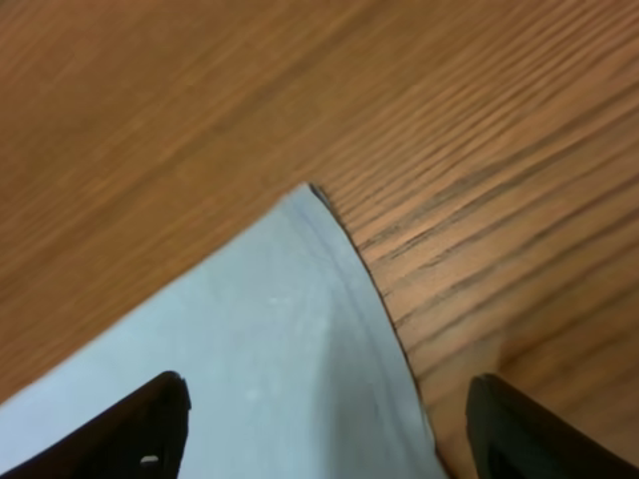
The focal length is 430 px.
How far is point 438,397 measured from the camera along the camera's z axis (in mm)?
146

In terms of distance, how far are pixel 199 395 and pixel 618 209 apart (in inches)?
6.61

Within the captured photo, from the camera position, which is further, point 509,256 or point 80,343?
point 80,343

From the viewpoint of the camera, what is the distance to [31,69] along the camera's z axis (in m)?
0.24

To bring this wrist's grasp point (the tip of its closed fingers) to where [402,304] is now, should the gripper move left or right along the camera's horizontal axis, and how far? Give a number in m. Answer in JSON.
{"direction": "right", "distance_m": 0.028}

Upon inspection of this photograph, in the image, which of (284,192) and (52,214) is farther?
(52,214)

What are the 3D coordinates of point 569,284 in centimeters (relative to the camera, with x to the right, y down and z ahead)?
(8.0, 1.4, 13.7)

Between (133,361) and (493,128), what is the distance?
17.6 cm

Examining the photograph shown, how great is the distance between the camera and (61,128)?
0.750 ft

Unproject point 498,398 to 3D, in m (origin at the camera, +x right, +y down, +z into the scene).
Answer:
(0.033, 0.029, 0.078)

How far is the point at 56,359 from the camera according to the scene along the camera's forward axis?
207 mm

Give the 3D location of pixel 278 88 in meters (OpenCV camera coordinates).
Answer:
(-0.017, -0.065, 0.186)

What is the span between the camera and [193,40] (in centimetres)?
20.6

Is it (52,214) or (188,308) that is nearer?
(188,308)

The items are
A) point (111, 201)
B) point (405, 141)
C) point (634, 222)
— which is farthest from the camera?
point (111, 201)

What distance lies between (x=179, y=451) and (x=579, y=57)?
6.66 inches

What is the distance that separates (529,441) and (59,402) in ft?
0.69

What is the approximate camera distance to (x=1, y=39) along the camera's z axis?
0.26 meters

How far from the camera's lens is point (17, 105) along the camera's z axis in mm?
244

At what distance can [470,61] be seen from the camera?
0.520ft

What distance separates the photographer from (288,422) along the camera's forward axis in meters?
0.16

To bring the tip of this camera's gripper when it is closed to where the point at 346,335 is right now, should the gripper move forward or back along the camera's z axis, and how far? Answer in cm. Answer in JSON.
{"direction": "forward", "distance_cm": 6.5}

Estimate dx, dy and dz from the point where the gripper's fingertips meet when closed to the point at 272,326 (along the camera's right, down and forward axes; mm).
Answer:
(-20, 0, 76)

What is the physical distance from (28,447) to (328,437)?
15.1cm

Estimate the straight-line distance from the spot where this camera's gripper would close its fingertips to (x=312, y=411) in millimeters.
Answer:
72

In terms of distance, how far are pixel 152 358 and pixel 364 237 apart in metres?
0.11

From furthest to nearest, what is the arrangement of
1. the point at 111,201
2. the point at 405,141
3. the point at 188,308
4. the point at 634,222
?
the point at 111,201 → the point at 188,308 → the point at 405,141 → the point at 634,222
